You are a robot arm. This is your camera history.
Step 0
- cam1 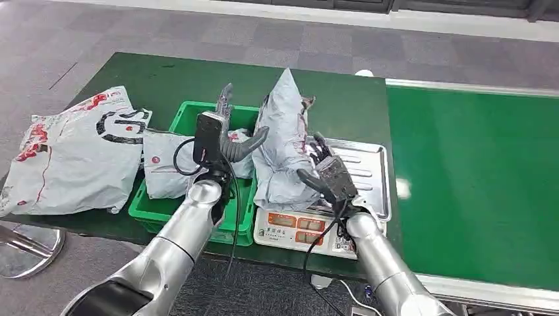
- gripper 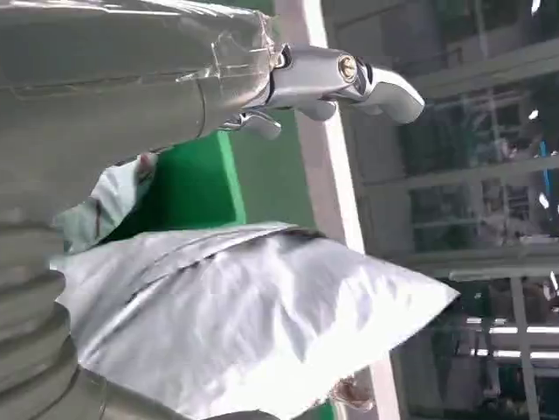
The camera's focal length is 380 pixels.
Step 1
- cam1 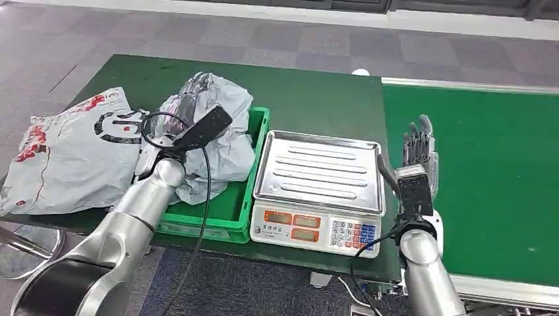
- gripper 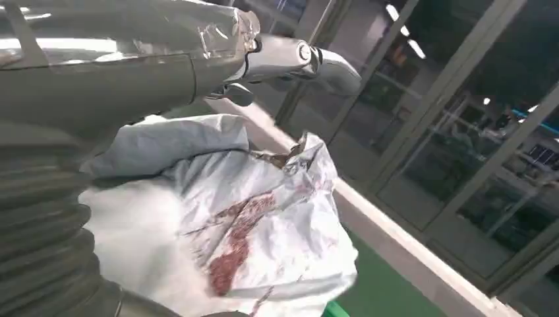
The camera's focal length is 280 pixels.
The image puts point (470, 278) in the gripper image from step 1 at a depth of 149 centimetres.
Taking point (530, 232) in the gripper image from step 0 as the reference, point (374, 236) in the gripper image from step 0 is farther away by 34 centimetres.
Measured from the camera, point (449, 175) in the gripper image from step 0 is 167 centimetres away.
